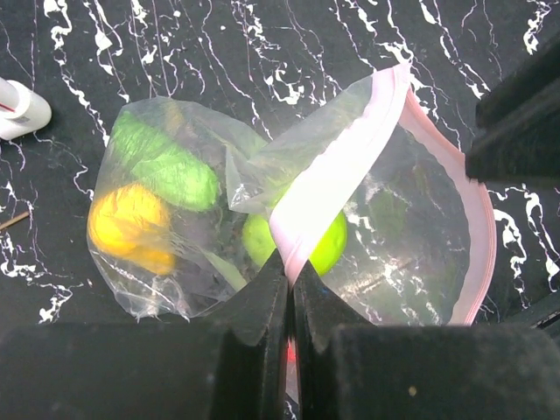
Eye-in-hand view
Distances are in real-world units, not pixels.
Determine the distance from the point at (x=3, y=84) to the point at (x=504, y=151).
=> 35.9 centimeters
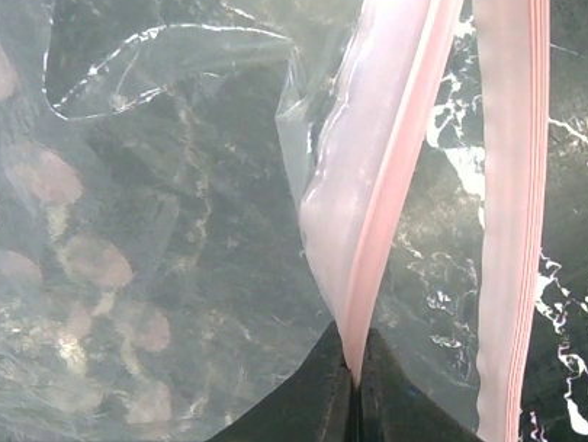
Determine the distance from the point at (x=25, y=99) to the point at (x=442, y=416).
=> 27.0 centimeters
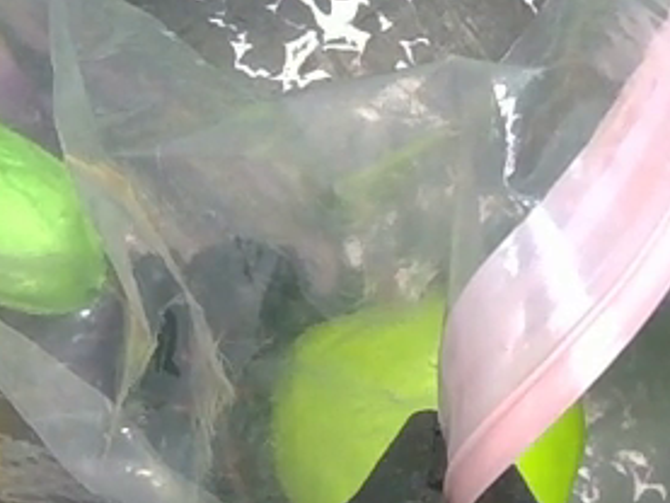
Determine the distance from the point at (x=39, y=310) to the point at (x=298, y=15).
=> 14.4 centimeters
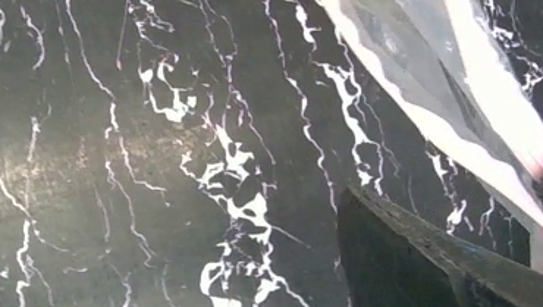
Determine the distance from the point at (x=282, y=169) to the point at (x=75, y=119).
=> 14.3 centimeters
